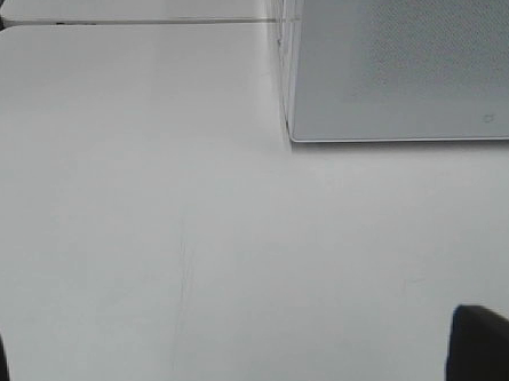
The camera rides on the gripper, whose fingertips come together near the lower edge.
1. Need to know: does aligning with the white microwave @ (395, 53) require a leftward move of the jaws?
no
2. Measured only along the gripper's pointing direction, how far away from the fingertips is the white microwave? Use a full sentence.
Looking down the gripper's axis, the fingertips are behind the white microwave by 38.1 cm.
